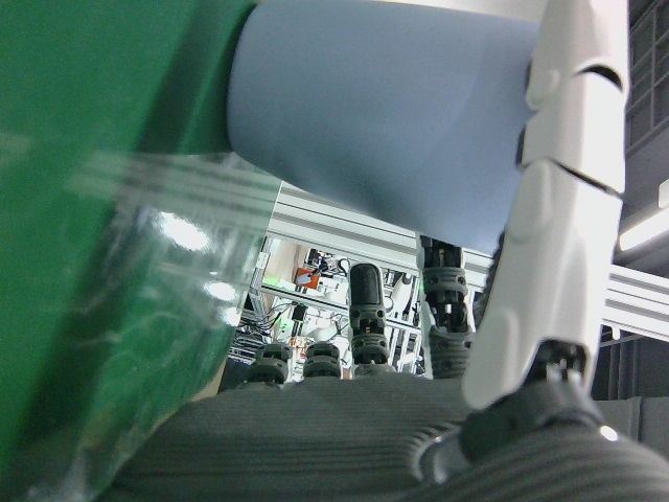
What's the camera's distance to pixel [596, 72]? A rough figure will do.
It's roughly 11 centimeters from the lens.

camera to pixel [73, 46] distance pls
A rough figure will do.
The depth is 8 centimeters.

Distance of pixel [545, 385] from the lens? A rough figure will do.
Roughly 7 centimeters.

Pixel [143, 211] is how far from the camera? A rough figure will do.
Roughly 12 centimeters.

Compute the norm of the vector from pixel [109, 344] to pixel [545, 385]. A rough figure will do.
It comes to 10 centimeters.

What's the distance to pixel [299, 110] from the camera position? A rough figure will do.
It's 16 centimeters away.

